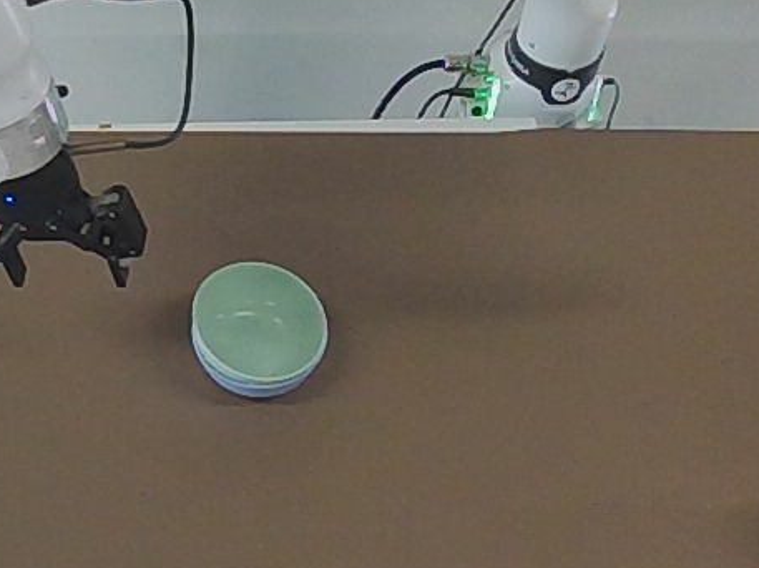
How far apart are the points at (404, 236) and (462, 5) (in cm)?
88.3
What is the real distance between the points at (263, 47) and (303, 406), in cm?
109.3
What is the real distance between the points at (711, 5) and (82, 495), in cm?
158.1
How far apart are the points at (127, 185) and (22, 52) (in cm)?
54.1
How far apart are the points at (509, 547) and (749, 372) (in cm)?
33.9
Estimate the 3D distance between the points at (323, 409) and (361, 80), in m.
1.13
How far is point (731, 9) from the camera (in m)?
1.91
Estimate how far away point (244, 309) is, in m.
1.05
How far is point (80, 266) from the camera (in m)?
1.12
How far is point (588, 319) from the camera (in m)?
1.09
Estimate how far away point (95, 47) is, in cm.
190.9
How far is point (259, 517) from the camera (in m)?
0.95
